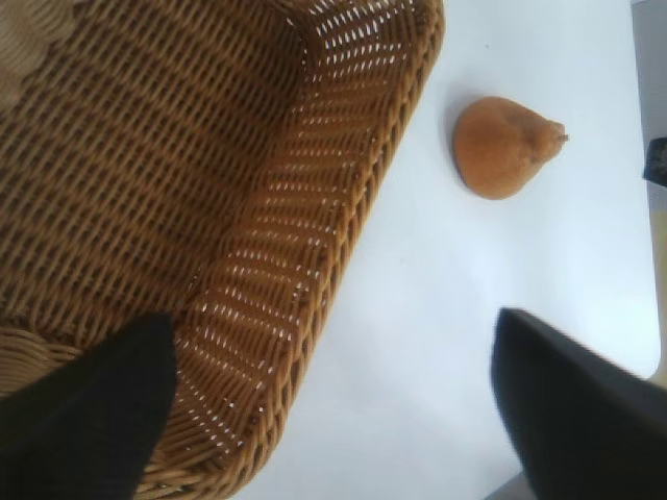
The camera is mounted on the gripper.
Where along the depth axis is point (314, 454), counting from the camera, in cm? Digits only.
34

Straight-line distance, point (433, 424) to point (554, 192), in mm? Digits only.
245

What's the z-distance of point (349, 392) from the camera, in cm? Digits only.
36

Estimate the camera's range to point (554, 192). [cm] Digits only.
51

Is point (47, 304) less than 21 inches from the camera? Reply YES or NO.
YES

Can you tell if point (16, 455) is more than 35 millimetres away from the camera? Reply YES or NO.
YES

